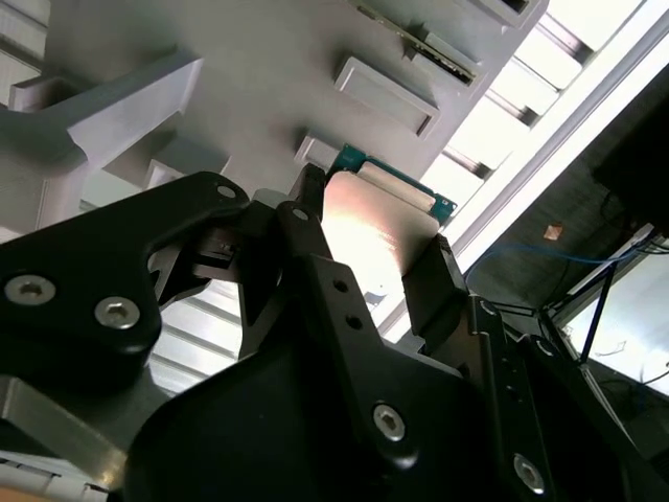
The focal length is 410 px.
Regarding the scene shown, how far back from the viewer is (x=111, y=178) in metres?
0.266

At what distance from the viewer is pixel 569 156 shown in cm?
25.1

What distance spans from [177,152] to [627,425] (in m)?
1.972

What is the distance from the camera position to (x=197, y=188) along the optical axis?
0.342ft

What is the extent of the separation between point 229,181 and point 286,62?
0.133 m

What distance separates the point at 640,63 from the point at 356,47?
0.154 meters

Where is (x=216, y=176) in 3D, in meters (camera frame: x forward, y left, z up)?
(0.113, 0.032, 0.020)

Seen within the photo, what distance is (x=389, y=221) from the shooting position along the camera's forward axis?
146 millimetres

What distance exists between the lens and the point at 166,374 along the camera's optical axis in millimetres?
371

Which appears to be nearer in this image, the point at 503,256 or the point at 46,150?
the point at 46,150

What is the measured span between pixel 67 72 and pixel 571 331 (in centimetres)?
139.3

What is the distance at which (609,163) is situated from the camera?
42.61 inches

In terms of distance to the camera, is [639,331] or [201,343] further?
[639,331]

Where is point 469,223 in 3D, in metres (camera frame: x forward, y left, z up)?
(0.279, -0.092, 0.017)

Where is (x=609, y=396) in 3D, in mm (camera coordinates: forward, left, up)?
(1583, -1070, -574)

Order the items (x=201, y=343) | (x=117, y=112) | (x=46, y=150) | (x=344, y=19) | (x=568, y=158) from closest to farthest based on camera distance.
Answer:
(x=46, y=150) < (x=117, y=112) < (x=344, y=19) < (x=568, y=158) < (x=201, y=343)

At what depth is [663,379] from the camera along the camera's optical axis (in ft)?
4.506

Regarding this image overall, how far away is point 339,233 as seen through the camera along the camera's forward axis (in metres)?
0.146

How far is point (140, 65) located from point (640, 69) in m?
0.272

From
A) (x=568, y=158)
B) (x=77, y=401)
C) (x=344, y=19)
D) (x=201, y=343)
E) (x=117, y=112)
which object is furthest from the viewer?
(x=201, y=343)

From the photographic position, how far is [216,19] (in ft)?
0.688

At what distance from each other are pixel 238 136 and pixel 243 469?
21.5 cm

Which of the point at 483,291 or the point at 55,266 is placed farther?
the point at 483,291
